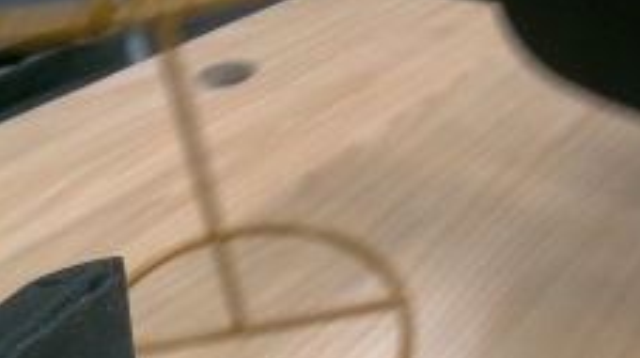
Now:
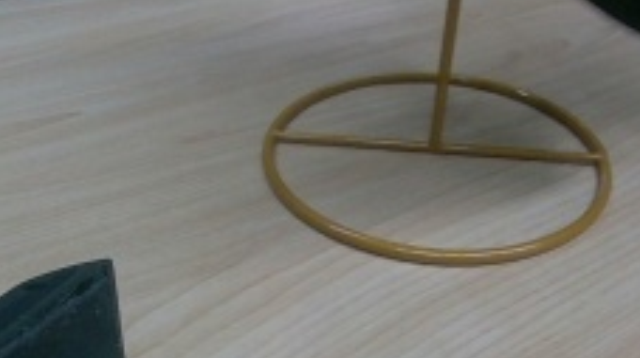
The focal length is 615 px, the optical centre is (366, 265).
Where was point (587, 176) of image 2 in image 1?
[391, 322]
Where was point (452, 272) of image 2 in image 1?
out of view
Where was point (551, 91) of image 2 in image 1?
[349, 218]
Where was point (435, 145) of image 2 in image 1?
[239, 325]
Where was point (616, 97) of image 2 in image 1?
[409, 209]
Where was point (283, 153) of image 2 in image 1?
out of view
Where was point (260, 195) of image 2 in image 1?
out of view
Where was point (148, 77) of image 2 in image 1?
out of view
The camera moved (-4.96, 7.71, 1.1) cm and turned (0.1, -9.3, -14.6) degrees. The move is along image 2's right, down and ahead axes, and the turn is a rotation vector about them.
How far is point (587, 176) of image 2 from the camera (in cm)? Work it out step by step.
Match in image 1: (391, 322)
Lens distortion: small
Without the rotation = (391, 322) rotated by (-0.1, 9.3, 14.6) degrees = (476, 341)
Disparity in y = 341 − 176 = 165 px
Pixels from centre = 341 − 265 = 76 px
Depth = (focal length × move down − pixels from centre × move ahead) / disparity = (615 × 7.71 − 76 × 1.1) / 165 = (4741.65 − 83.6) / 165 = 4658.05 / 165 = 28.2 cm
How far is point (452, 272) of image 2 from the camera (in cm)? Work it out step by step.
Match in image 1: out of view, so can't triangulate
Estimated depth ≈ 22.9 cm
